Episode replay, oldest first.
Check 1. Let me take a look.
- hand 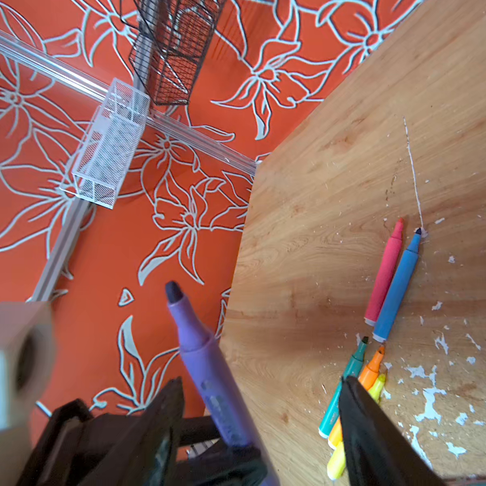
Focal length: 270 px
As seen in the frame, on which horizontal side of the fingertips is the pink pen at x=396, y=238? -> Right
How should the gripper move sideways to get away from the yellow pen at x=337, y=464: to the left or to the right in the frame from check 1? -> Left
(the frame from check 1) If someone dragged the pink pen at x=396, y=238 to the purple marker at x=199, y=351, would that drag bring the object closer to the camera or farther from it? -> Closer
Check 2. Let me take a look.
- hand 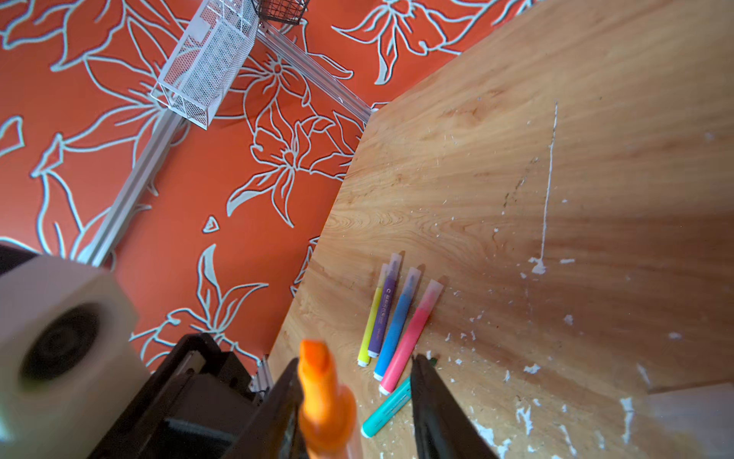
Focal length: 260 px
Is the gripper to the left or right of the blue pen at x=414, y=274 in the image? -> Left
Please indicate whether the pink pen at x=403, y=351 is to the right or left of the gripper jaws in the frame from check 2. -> Right
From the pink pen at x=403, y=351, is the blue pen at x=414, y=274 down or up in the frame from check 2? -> Up
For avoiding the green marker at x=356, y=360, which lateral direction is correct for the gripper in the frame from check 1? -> Left
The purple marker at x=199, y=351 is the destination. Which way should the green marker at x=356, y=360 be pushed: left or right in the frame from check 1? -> Left
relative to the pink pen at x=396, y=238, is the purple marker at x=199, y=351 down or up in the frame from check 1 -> Down
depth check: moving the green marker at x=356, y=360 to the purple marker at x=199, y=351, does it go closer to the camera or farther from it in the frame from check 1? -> Closer
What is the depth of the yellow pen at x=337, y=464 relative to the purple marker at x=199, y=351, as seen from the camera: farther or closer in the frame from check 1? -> Farther
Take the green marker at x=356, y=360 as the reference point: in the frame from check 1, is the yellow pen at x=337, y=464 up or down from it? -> Down
